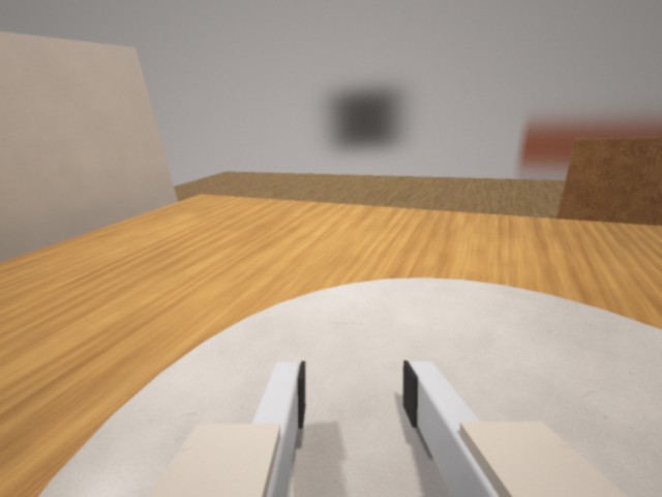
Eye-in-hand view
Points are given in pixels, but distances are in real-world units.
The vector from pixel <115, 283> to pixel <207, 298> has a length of 9.2 cm.
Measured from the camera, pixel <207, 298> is 22.5 cm away.
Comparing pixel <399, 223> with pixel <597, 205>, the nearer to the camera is pixel <399, 223>.
